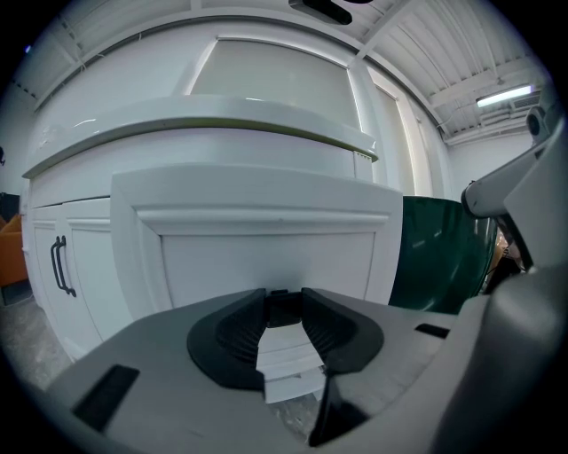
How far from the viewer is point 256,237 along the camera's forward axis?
0.101 m

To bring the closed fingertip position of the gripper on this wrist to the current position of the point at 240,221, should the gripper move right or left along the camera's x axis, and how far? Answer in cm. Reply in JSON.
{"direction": "left", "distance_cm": 3.9}

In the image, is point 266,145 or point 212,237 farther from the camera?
point 266,145

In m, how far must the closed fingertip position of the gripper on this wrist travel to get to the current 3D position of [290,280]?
0.007

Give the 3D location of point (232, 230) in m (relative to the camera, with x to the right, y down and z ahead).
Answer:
(-0.038, 0.003, 0.096)

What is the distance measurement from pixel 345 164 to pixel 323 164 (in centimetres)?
4.9

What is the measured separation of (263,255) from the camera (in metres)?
0.104

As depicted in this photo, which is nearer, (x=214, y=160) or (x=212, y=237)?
(x=212, y=237)

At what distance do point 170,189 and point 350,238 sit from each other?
0.155 m

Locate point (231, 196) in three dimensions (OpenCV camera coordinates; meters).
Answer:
(-0.037, -0.022, 0.092)

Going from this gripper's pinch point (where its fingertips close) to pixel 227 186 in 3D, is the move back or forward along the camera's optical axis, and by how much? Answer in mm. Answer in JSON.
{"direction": "back", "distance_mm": 19}

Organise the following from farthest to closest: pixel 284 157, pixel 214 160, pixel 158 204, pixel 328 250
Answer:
pixel 284 157, pixel 214 160, pixel 328 250, pixel 158 204

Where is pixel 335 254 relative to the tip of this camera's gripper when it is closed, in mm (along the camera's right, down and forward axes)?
(40, -28, 8)

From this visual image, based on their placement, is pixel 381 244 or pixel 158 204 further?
pixel 381 244

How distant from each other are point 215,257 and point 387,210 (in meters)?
0.174

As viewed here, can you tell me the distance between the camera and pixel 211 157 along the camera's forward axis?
15.4 cm

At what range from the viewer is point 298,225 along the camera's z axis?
0.106m

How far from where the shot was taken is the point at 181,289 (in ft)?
0.297

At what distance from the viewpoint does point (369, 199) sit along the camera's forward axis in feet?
0.386

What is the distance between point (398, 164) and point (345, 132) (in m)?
1.689

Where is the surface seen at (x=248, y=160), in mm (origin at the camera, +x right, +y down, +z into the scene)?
(-46, -90, 168)

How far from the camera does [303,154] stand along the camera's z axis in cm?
18.9

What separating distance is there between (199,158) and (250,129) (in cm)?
8.4

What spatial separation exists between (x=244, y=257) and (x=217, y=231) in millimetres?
28

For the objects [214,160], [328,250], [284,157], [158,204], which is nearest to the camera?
[158,204]

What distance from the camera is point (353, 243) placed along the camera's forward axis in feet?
0.399

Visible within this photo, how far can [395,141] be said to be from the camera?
1.185 m
